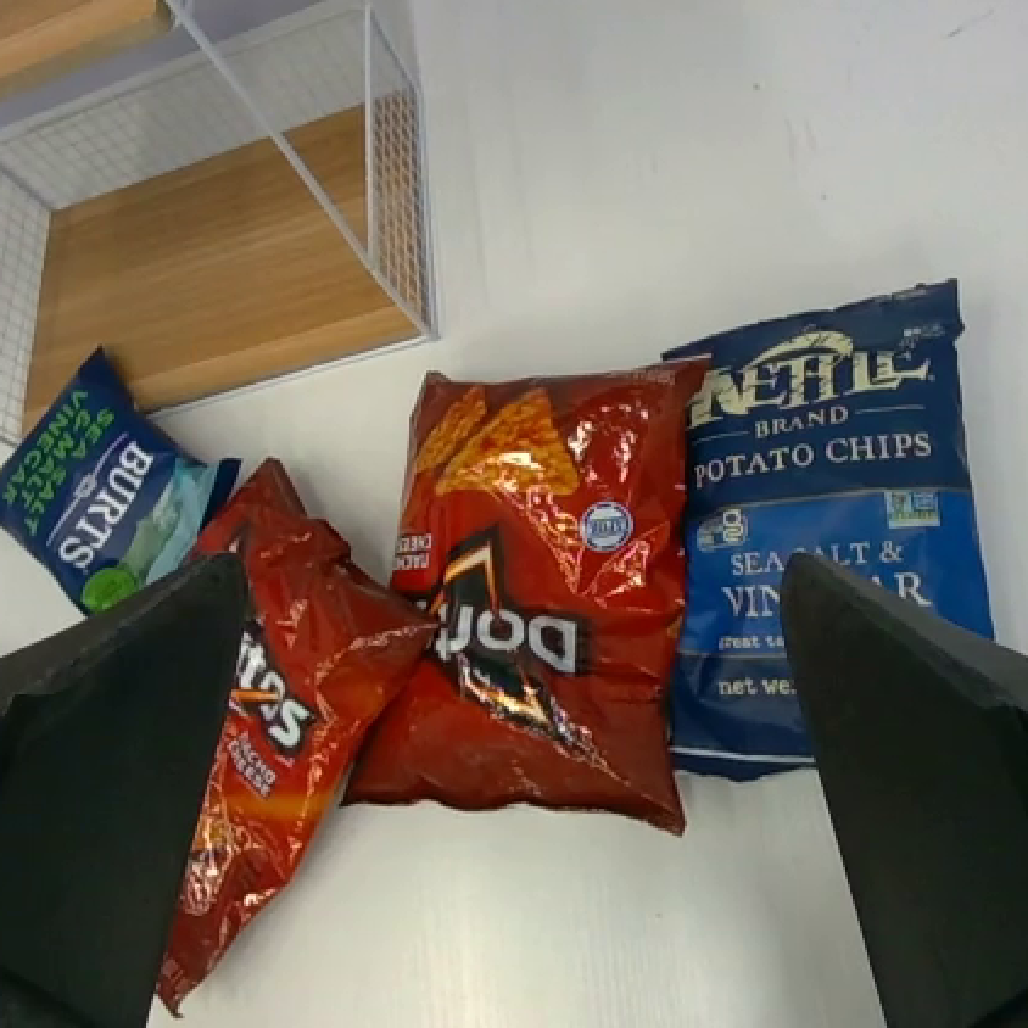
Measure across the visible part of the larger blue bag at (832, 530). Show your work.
Real size ≈ 12.3 cm
Endpoints: (687, 545), (976, 517)
Size in the image = √((976 - 687)² + (545 - 517)²) = 290 px
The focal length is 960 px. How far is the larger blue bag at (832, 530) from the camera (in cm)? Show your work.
Depth = focal length · real size / size in the image = 960 · 12.3 / 290 = 40.7 cm
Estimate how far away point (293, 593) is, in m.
0.46
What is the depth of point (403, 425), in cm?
55.0
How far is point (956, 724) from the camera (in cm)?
9.2
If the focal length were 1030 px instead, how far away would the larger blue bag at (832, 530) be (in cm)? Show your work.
Depth = focal length · real size / size in the image = 1030 · 12.3 / 290 = 43.7 cm
